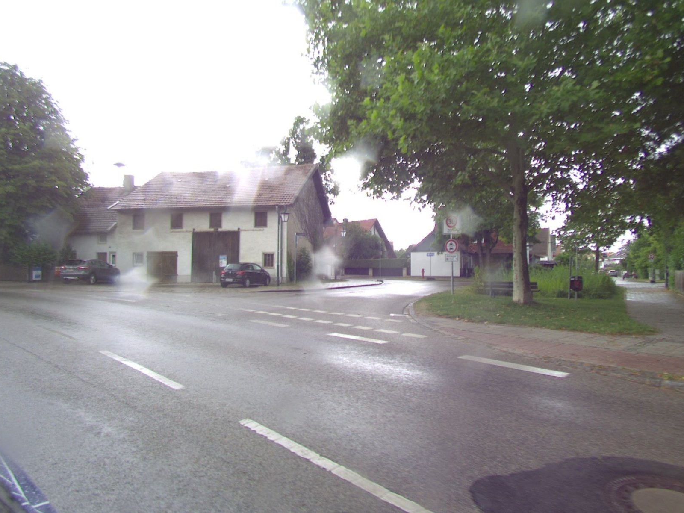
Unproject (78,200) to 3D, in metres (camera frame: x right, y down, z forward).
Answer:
(-22.59, -4.65, 36.72)

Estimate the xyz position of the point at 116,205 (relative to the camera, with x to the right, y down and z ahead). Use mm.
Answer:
(-18554, -4089, 35170)

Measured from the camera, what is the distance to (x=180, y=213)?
30677 mm

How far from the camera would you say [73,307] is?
1475 centimetres

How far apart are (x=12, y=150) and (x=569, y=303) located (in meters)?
33.5

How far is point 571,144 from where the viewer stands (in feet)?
26.4

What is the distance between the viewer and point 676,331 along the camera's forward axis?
831cm

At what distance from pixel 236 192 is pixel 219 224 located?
277 cm

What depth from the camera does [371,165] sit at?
47.6 feet

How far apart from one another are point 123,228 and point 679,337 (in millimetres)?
32880

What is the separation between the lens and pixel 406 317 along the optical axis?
441 inches

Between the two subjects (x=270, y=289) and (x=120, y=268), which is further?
(x=120, y=268)

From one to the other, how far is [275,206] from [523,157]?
18.8 metres

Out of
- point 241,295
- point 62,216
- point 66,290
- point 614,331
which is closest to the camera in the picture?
point 614,331

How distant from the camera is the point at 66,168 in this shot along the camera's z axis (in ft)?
93.7

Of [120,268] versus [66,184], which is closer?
[66,184]

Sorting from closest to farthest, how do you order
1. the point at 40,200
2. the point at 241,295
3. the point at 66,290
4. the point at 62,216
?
the point at 241,295, the point at 66,290, the point at 40,200, the point at 62,216

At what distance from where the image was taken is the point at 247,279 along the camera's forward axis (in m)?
25.2

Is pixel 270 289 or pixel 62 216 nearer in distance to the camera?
pixel 270 289

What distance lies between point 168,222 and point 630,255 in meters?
66.5

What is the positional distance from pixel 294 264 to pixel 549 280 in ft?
53.9

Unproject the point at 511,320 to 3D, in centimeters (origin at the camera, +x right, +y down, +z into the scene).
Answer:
(381, 141, 956)

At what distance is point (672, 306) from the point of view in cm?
1325
